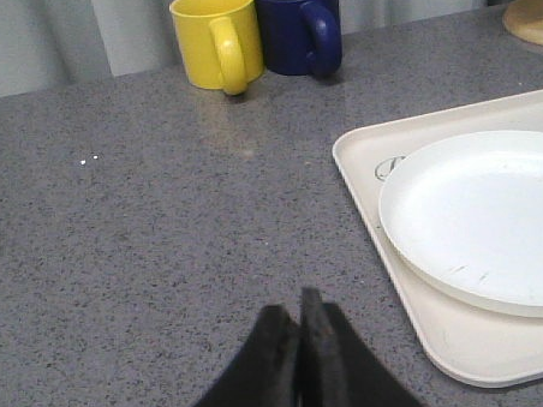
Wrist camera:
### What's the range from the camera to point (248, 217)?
Approximately 45.0 centimeters.

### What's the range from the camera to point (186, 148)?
Approximately 54.6 centimeters.

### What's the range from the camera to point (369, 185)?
Approximately 46.0 centimeters.

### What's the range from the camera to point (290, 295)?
Approximately 37.9 centimeters.

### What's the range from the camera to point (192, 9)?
Approximately 64.4 centimeters.

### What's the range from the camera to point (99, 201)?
Approximately 49.5 centimeters.

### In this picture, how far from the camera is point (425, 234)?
Approximately 40.3 centimeters.

